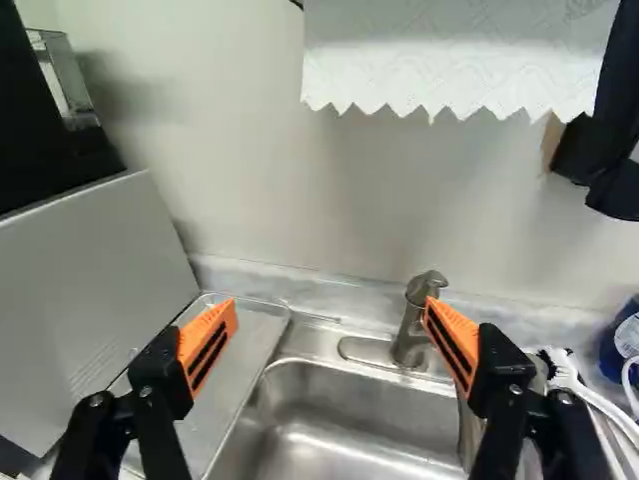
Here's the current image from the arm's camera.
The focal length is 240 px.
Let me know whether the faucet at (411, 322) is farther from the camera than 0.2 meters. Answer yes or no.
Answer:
Yes.
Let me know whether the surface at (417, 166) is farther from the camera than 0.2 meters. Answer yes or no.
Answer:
Yes.
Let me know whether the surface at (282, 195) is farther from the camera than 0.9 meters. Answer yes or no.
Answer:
No.
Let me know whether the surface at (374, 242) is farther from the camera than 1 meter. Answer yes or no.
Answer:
No.
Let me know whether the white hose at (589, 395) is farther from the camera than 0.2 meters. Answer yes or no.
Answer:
Yes.
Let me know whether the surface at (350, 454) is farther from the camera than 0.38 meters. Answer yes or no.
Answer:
Yes.
